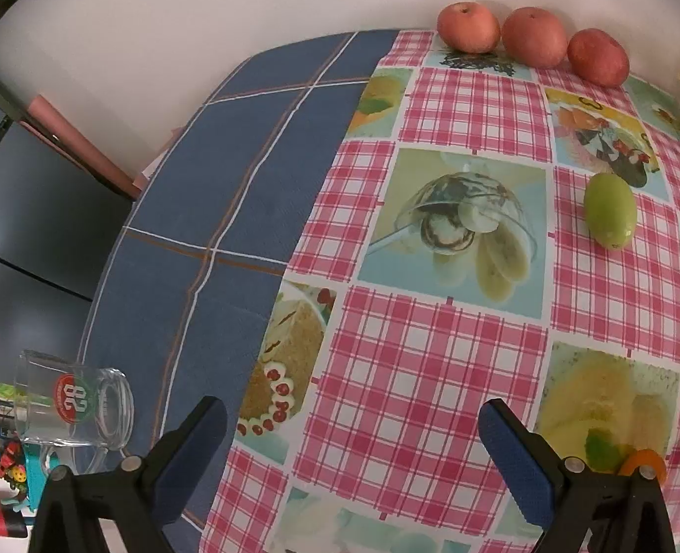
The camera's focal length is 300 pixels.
depth at the spot at (149, 491): 5.0 cm
direct distance the spot at (293, 187)–the spot at (348, 234): 7.1 cm
est. distance the spot at (434, 550) to the spot at (203, 339): 21.0 cm
closest to lens, the spot at (434, 550) or the spot at (182, 201): the spot at (434, 550)
